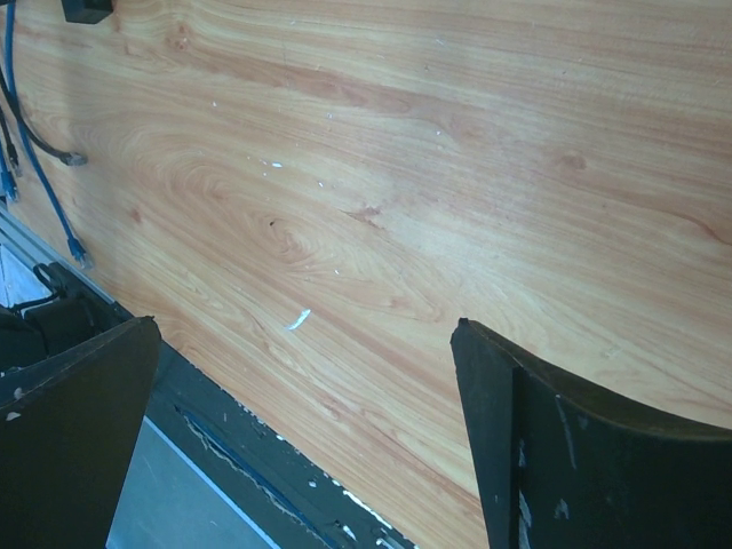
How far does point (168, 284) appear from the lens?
1.419 feet

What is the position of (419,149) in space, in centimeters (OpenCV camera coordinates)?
(2.6, -6.3, 25.1)

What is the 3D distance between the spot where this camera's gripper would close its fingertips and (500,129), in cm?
13.7

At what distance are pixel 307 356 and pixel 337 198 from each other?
11.8 cm

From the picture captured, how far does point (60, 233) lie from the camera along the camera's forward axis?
1.811 ft

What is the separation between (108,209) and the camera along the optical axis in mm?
463

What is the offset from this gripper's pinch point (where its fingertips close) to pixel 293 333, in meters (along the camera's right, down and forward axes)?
(-0.032, 0.025, 0.198)

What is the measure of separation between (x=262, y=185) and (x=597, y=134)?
0.661ft

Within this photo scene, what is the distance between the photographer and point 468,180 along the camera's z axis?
0.240 m

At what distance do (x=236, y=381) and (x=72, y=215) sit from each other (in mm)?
292

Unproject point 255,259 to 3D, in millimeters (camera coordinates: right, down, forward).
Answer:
(-80, -11, 349)

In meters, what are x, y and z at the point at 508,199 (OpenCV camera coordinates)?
(0.065, -0.034, 0.231)

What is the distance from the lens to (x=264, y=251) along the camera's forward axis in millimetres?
341

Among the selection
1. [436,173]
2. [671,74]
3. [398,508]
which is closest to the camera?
[671,74]

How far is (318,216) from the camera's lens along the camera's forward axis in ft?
0.993

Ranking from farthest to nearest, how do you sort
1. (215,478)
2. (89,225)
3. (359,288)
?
(89,225), (215,478), (359,288)

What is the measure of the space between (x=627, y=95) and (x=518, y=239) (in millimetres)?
71

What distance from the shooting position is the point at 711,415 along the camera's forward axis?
0.207m

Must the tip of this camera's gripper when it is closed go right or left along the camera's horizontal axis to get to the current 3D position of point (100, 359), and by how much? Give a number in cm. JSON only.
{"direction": "left", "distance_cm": 4.0}

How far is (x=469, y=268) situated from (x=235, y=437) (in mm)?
289

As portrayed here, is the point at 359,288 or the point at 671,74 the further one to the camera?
the point at 359,288

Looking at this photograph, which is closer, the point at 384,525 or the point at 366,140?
the point at 366,140

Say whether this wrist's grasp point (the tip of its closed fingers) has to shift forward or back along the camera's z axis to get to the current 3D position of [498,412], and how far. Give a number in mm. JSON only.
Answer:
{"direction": "back", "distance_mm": 36}

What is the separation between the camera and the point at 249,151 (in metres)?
0.323

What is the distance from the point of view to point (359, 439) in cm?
33.4

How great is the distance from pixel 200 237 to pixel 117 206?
0.133 m

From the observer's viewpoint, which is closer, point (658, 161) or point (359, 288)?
point (658, 161)
